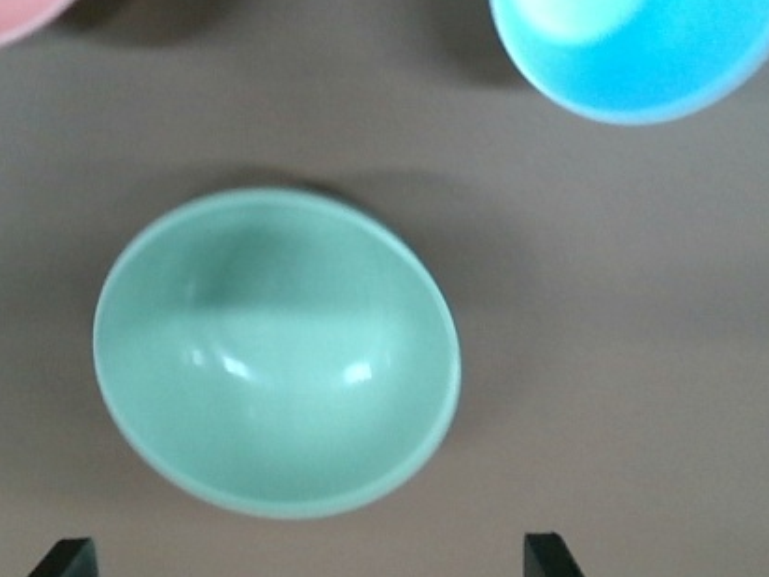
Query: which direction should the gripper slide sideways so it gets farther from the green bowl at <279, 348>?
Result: Right.
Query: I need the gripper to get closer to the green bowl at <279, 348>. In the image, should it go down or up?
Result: Up.
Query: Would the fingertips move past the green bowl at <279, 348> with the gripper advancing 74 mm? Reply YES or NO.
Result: NO.
